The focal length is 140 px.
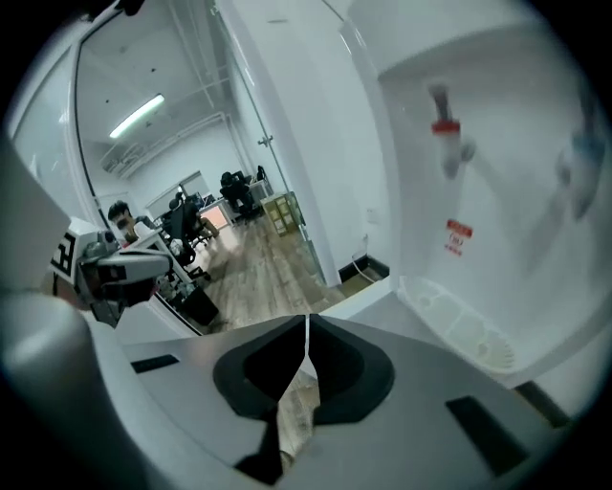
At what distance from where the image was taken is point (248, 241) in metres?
2.098

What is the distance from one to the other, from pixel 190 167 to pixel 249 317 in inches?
169.66

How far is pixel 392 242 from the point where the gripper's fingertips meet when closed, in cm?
19.6

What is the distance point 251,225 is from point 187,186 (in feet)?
8.271

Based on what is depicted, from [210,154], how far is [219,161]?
30.8 centimetres

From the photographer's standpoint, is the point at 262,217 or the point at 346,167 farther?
the point at 262,217

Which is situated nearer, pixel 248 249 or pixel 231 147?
pixel 248 249

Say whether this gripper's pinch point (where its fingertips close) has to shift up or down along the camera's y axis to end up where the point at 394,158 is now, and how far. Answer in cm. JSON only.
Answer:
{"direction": "up", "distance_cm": 16.0}

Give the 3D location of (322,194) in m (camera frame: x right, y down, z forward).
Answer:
(0.067, -0.221, 0.616)

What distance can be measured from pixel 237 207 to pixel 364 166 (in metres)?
3.092

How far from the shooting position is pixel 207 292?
4.177 ft

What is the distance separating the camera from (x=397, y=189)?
0.549ft

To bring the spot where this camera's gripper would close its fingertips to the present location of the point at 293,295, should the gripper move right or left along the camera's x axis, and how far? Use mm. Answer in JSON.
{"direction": "left", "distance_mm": 87}

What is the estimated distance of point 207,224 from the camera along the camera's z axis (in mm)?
3141

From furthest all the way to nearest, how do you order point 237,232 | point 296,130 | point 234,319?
1. point 237,232
2. point 234,319
3. point 296,130

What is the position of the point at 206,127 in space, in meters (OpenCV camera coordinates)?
(-2.639, -3.050, 2.678)

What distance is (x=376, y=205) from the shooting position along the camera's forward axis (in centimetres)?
58.4

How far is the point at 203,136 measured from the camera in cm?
275.3

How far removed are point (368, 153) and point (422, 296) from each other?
20.23 inches

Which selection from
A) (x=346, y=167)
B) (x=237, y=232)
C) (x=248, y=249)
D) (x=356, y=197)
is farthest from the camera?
(x=237, y=232)

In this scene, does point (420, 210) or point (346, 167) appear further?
point (346, 167)

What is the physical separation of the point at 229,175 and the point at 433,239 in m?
3.510

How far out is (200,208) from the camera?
3.163m

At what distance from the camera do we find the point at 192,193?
10.844ft

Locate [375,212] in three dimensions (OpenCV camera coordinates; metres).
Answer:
(0.309, -0.145, 0.615)

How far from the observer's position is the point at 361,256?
2.740 feet

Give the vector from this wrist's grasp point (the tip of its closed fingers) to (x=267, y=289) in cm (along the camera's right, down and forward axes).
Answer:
(-29.7, 28.5, 94.1)
